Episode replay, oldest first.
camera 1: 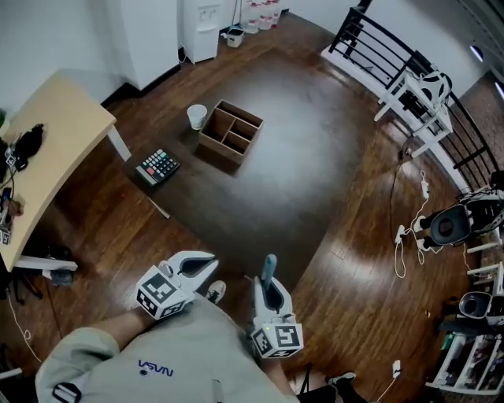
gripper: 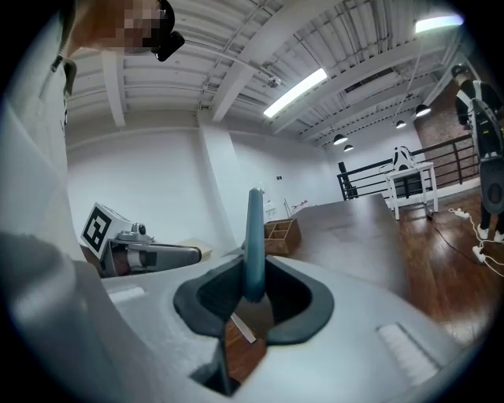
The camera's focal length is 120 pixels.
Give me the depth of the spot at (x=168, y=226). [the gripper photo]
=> about 151 cm
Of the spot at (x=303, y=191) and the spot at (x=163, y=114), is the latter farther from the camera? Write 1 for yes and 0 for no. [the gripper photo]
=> 0
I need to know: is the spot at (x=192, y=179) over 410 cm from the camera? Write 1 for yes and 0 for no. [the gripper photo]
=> 0
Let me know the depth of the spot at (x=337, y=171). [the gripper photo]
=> about 512 cm
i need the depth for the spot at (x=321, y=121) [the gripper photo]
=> about 356 cm
